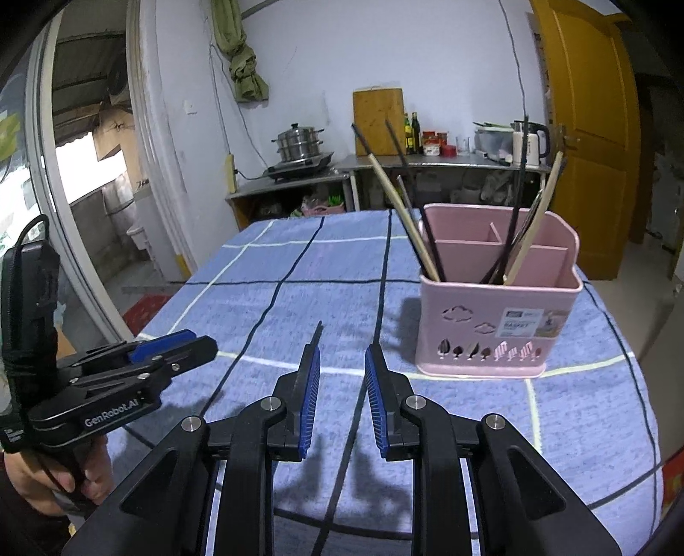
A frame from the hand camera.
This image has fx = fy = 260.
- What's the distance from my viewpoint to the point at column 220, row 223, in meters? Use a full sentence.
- The camera sees the point at column 220, row 223 at a depth of 1.360 m.
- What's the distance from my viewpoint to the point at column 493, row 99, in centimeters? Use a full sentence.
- The camera sees the point at column 493, row 99 at a depth of 108.0 cm.
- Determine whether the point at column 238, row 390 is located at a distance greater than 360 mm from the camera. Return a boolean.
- False
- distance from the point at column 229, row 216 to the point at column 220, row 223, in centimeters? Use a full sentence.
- Between the point at column 229, row 216 and the point at column 220, row 223, the distance is 8.1 cm.
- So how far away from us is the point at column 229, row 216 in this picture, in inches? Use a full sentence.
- The point at column 229, row 216 sits 55.6 in from the camera.
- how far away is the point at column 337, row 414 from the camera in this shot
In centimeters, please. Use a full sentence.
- Measured from the camera, the point at column 337, row 414 is 22.3 cm away.
